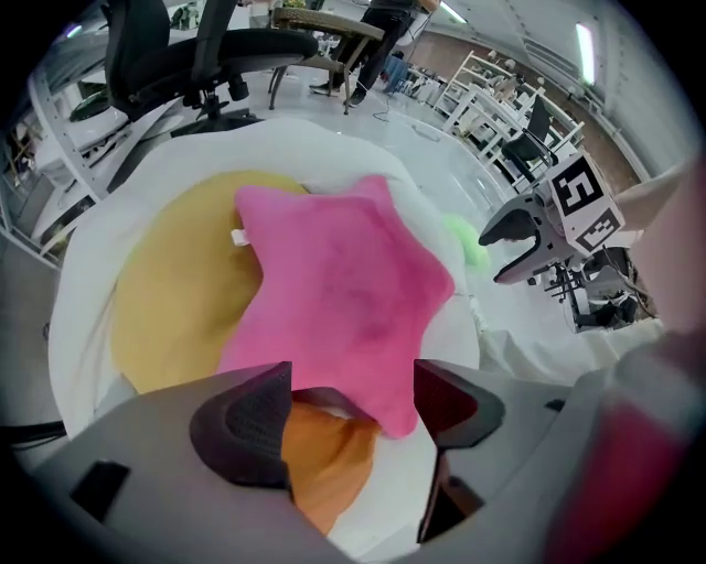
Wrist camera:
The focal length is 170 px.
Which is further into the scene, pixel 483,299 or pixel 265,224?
pixel 483,299
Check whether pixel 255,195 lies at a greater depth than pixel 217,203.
No.
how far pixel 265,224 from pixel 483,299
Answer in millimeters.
747
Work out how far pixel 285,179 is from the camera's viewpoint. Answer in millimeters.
253
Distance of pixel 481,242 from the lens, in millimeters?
235
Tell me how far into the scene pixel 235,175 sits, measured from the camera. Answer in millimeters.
220
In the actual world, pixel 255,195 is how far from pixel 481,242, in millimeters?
338
